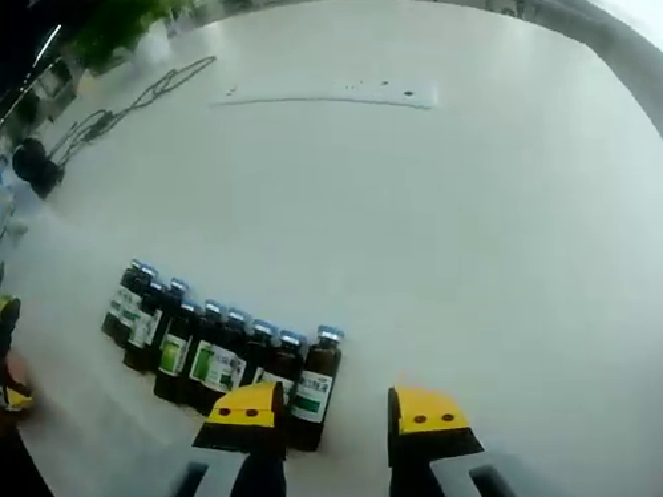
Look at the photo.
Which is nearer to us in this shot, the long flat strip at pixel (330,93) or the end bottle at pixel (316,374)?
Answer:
end bottle
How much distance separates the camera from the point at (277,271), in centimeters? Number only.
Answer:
18.2
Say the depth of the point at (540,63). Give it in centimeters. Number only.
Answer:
28.3
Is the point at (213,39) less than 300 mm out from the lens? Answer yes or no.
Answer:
No
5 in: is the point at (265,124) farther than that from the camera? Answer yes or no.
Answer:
Yes
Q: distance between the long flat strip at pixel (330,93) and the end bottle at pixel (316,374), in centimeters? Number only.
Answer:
27.2
